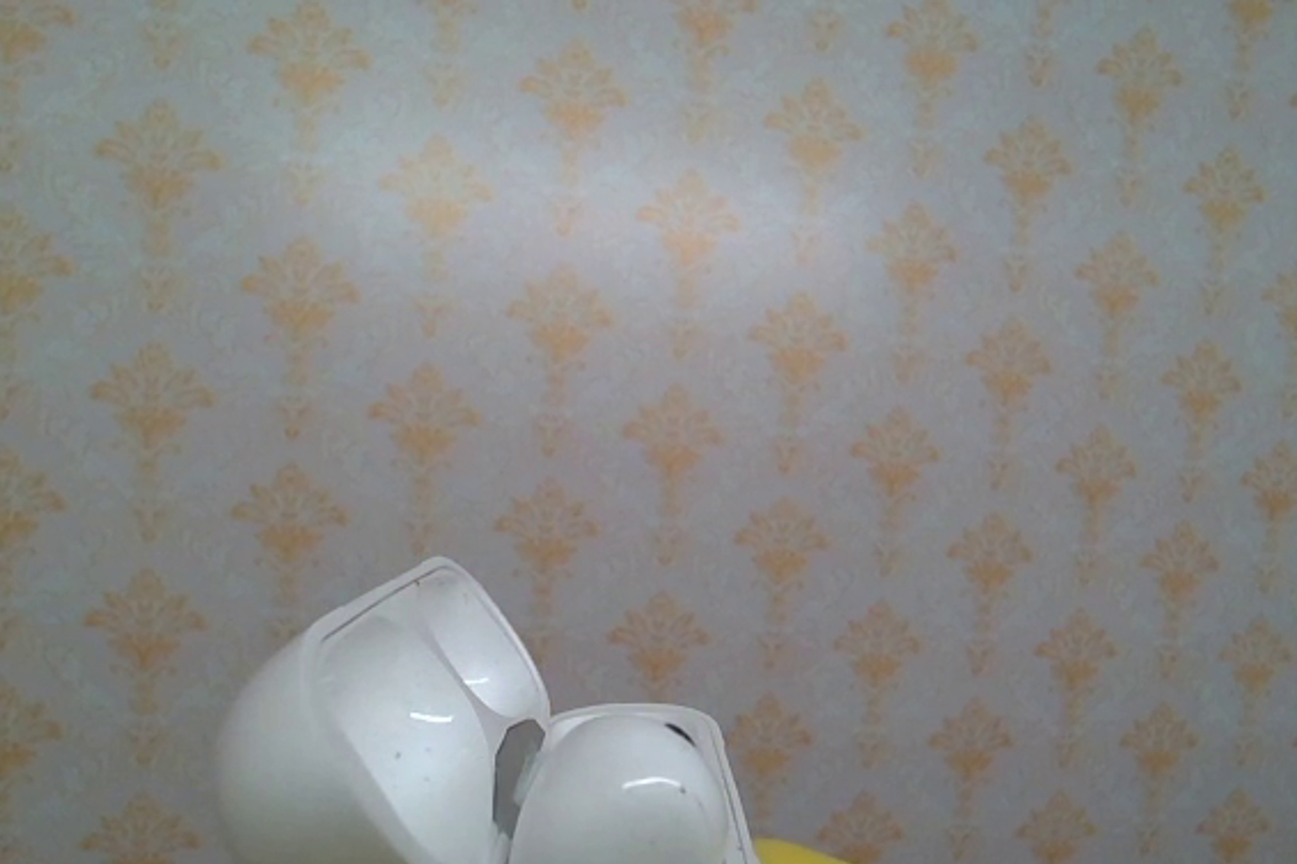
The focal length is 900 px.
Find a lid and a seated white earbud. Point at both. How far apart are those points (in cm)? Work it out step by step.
Lid: pixel (422, 686), depth ≈ 7.5 cm
Seated white earbud: pixel (619, 837), depth ≈ 6.6 cm
Difference across the image ≈ 1.9 cm
Depth difference = 7.5 − 6.6 = 0.9 cm
Distance = √(difference across the image² + depth difference²) = √(1.9² + 0.9²) = 2.1 cm
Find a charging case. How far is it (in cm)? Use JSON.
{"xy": [376, 750], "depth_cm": 6.4}
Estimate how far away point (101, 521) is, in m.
0.479
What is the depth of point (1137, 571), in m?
0.598
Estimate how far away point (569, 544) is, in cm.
52.7
